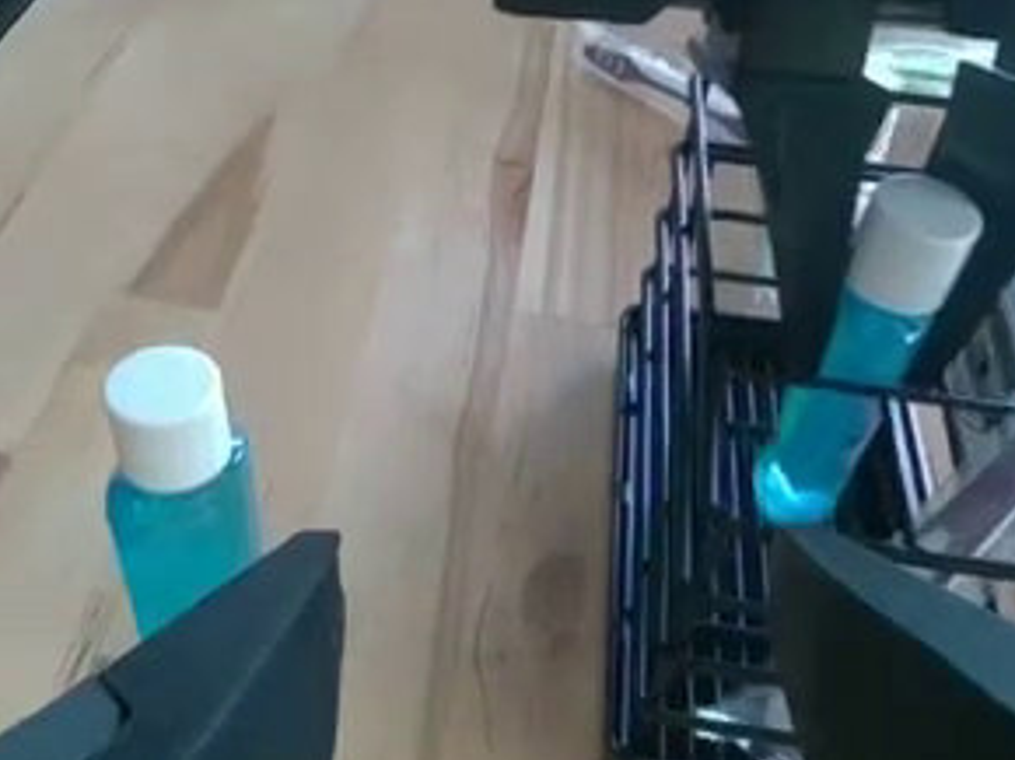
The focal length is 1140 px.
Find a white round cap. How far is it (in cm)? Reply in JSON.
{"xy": [159, 390], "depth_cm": 21.8}
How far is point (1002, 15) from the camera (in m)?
0.181
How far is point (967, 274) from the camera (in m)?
0.244
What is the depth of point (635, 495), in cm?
30.6
